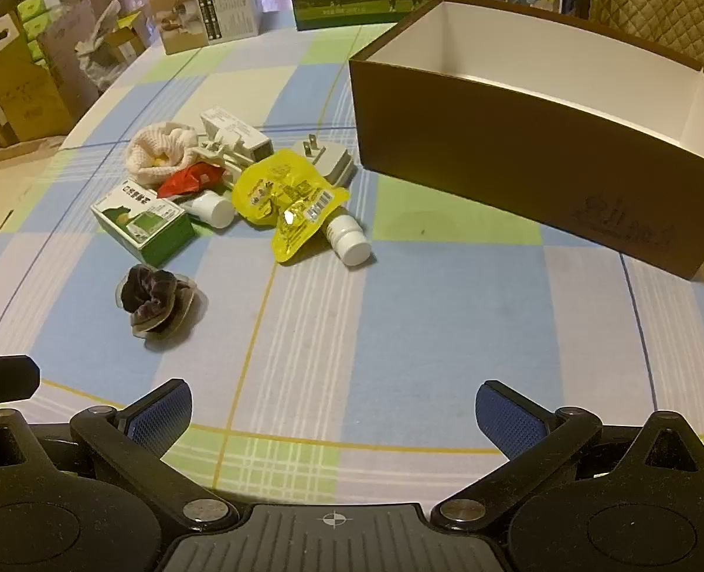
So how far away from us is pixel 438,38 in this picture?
The estimated depth of pixel 438,38 from the camera is 48.6 centimetres.
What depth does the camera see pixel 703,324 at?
Pixel 703,324 lies at roughly 27.8 centimetres from the camera.
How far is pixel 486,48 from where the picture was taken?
Pixel 486,48 appears at a camera distance of 48.3 centimetres.
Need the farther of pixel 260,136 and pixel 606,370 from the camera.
Between pixel 260,136 and pixel 606,370, the greater distance from the camera belongs to pixel 260,136.
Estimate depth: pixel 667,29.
From the viewpoint of this photo, pixel 667,29 is 59.0 centimetres away.
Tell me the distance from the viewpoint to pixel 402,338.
Pixel 402,338 is at a depth of 30.7 centimetres.
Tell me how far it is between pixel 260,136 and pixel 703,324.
The distance of pixel 260,136 from pixel 703,324 is about 44.8 centimetres.
